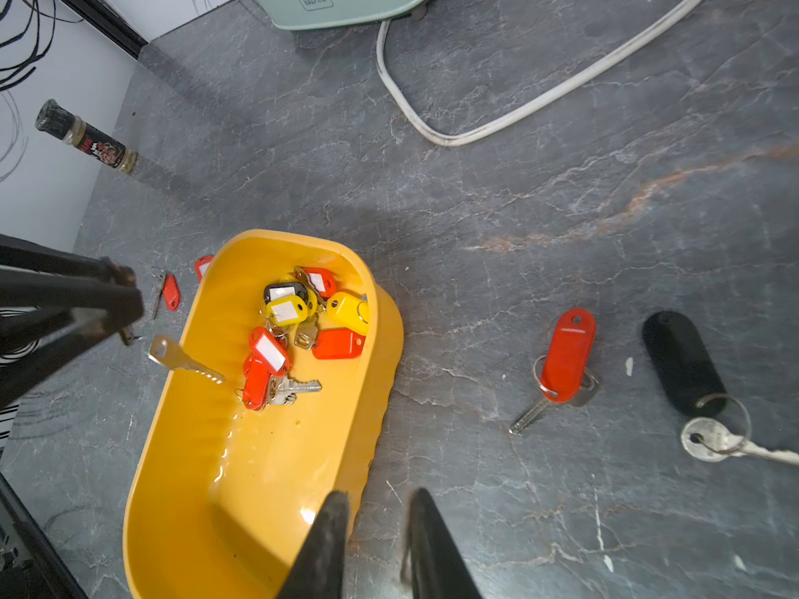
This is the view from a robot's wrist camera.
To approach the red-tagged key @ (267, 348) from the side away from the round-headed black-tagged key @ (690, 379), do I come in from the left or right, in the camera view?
left
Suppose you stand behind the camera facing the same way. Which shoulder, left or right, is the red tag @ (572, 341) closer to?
right
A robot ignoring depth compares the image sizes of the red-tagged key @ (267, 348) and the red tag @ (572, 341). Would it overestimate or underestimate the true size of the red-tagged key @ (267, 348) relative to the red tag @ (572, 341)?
underestimate
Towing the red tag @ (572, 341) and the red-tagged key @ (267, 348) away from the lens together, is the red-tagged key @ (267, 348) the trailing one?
no
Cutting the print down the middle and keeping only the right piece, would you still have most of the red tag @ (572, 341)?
yes
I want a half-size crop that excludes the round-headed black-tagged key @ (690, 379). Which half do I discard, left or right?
right
